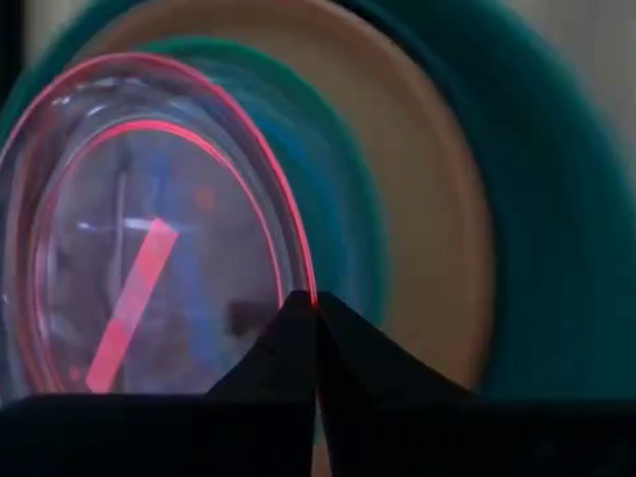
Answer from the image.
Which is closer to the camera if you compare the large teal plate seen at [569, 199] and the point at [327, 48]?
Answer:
large teal plate seen at [569, 199]
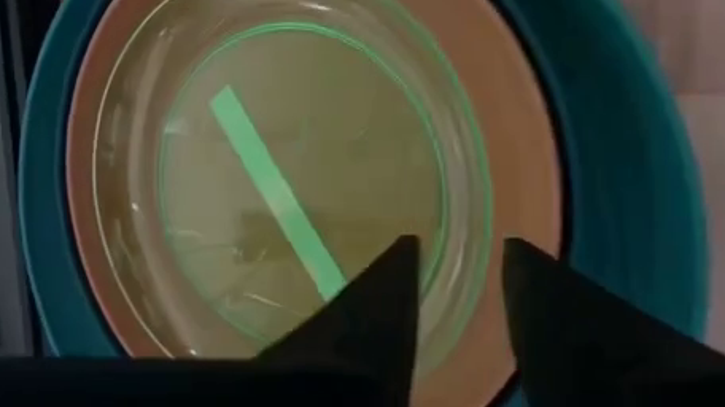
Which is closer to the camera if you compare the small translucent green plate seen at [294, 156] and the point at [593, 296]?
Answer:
point at [593, 296]
